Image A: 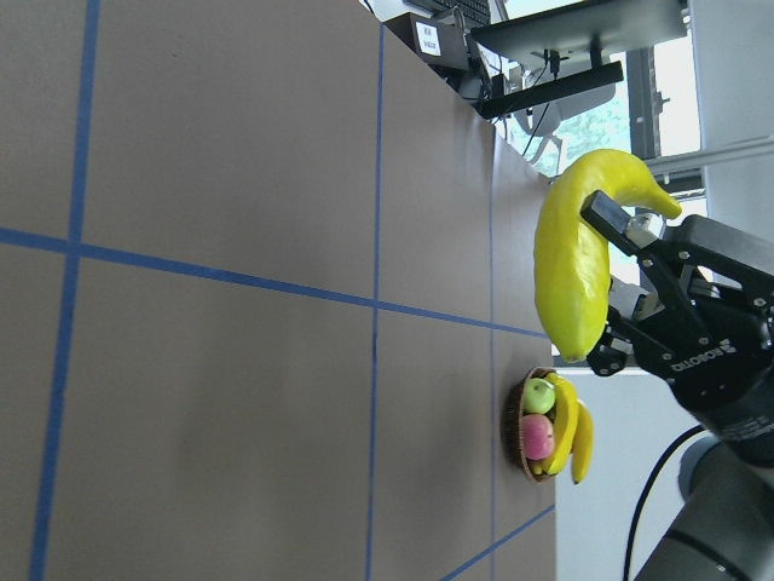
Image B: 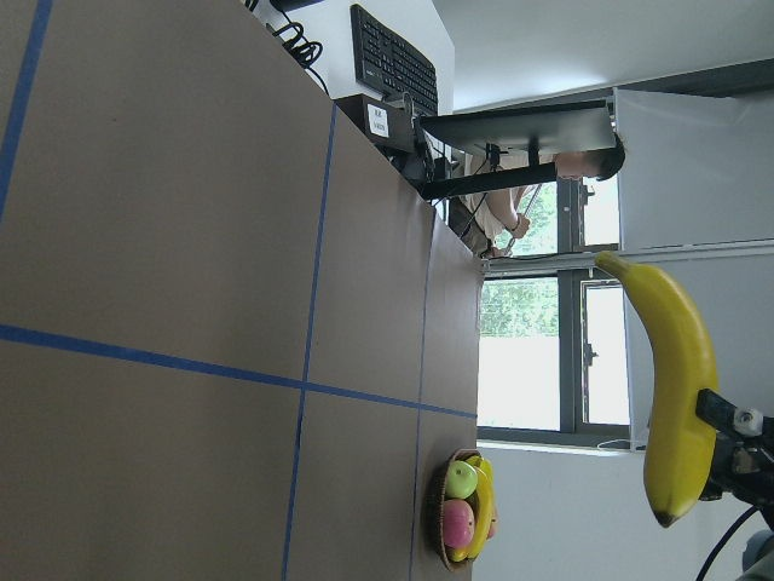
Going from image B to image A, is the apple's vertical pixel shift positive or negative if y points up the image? positive
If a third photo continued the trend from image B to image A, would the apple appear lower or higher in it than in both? higher
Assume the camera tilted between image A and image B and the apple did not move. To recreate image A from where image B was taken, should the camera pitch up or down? down
